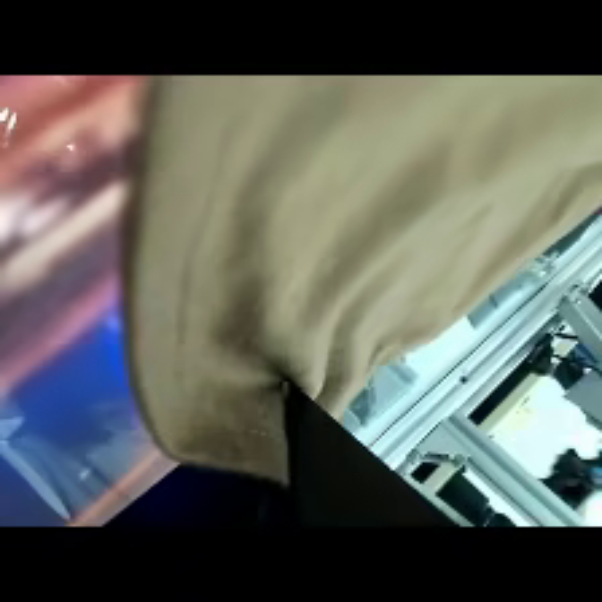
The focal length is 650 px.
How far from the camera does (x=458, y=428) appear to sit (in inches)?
18.25

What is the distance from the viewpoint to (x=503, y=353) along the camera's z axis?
503mm

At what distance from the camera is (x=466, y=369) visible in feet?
1.56

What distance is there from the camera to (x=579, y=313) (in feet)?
1.73

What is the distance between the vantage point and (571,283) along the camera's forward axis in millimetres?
545

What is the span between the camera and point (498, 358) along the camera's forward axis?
1.641ft
